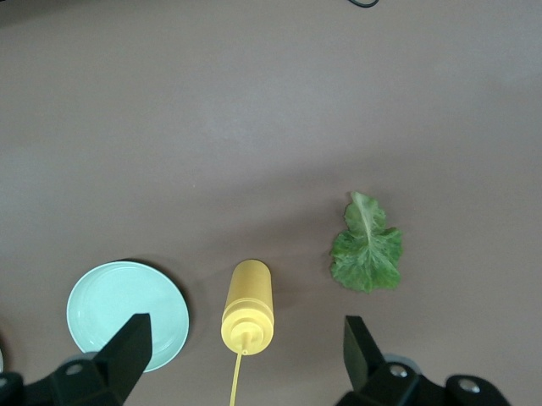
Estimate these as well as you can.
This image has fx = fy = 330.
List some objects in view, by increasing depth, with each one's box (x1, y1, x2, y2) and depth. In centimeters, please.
- yellow squeeze bottle: [221, 260, 274, 406], 38.0 cm
- green lettuce leaf: [330, 192, 402, 293], 52.0 cm
- light blue plate: [67, 261, 189, 372], 54.4 cm

